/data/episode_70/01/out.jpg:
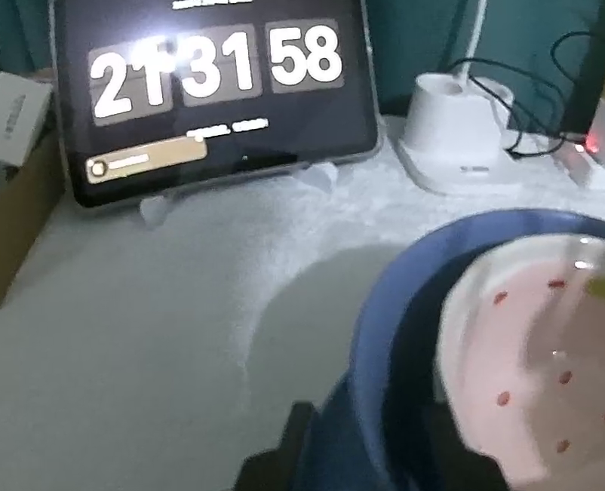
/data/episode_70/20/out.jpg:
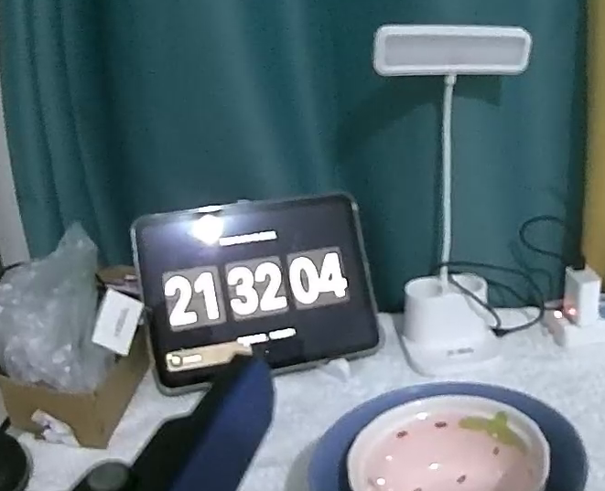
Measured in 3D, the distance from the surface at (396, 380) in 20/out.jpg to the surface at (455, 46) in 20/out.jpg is 0.340 meters.
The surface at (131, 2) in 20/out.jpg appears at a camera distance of 0.558 meters.
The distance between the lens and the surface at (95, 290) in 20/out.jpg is 0.524 meters.
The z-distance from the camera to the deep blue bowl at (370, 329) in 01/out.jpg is 0.130 meters.
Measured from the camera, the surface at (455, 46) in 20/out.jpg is 0.490 meters away.
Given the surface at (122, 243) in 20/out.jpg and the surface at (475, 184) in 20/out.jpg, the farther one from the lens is the surface at (122, 243) in 20/out.jpg.
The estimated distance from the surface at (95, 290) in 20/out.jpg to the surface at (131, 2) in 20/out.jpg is 0.301 meters.
